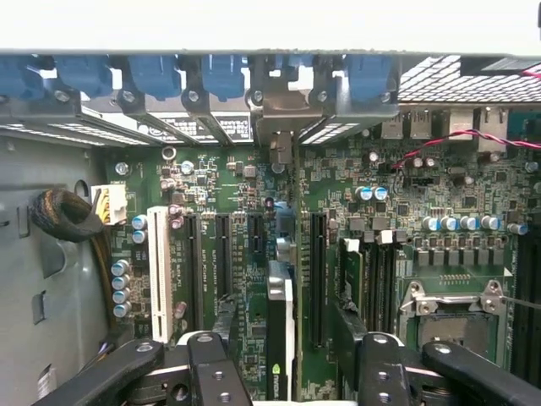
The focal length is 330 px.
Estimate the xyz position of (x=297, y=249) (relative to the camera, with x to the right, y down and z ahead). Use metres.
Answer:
(0.013, 0.019, 0.149)

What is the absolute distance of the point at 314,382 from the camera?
23.0cm

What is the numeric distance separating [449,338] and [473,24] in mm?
224

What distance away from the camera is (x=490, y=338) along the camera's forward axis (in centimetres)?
23.2

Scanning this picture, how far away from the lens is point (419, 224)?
22.3 cm

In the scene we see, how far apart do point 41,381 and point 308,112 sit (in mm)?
177

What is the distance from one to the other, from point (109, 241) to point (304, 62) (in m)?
0.175

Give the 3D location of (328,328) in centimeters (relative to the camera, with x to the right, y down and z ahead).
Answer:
(4.0, 8.3, 22.6)

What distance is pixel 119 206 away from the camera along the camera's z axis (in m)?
0.202

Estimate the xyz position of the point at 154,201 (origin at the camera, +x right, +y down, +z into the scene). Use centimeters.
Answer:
(-7.5, -0.3, 21.6)

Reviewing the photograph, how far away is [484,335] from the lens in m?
0.230

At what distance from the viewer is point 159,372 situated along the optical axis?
0.087 metres

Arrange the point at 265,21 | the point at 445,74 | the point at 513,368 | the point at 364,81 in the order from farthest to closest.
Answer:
the point at 513,368 > the point at 445,74 > the point at 364,81 > the point at 265,21

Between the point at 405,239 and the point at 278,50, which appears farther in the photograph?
the point at 405,239

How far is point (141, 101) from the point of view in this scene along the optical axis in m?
0.105

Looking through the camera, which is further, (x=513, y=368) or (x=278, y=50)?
(x=513, y=368)

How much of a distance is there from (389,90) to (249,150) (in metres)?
0.120

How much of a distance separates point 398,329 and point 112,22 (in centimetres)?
23.6

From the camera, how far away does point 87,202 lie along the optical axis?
20.2cm

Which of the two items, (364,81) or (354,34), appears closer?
(354,34)

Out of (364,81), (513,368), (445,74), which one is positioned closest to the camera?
(364,81)

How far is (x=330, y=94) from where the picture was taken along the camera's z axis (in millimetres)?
106

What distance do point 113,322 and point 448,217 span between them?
9.10 inches
